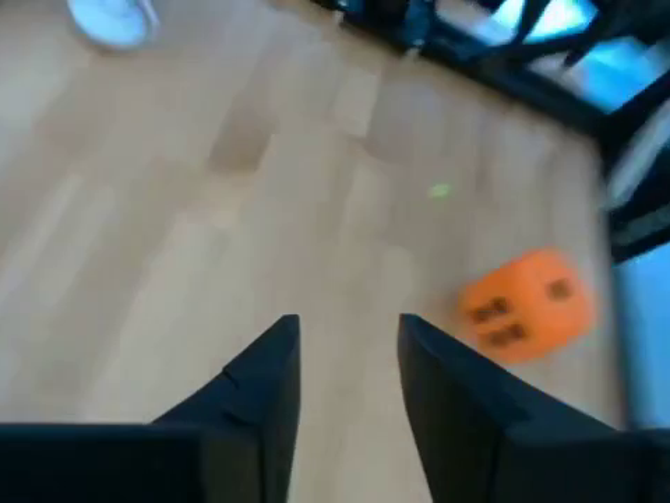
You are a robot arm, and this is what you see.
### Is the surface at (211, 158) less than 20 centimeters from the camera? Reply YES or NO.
NO

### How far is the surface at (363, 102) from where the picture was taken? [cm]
~55.2 centimeters

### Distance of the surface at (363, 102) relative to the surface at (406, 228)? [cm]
~17.0 centimeters

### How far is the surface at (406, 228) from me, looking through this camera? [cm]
~49.8 centimeters

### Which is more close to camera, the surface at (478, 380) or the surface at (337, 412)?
the surface at (478, 380)

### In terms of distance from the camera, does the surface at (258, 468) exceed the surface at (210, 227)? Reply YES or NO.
NO

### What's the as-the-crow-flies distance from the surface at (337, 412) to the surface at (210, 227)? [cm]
~19.7 centimeters

